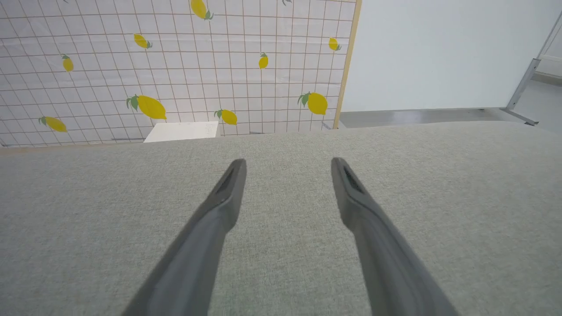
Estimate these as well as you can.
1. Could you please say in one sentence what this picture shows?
Two dark gripper fingers reach over a mostly empty grey surface, with a white grid-patterned backdrop decorated with yellow lemons and a plain pale panel behind it.
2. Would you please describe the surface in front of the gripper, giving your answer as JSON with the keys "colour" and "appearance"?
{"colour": "grey", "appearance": "flat and finely speckled"}
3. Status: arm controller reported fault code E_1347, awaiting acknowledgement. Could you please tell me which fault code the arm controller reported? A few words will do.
Fault code E_1347
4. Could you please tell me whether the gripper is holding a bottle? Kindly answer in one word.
No
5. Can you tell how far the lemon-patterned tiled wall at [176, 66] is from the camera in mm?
675 millimeters
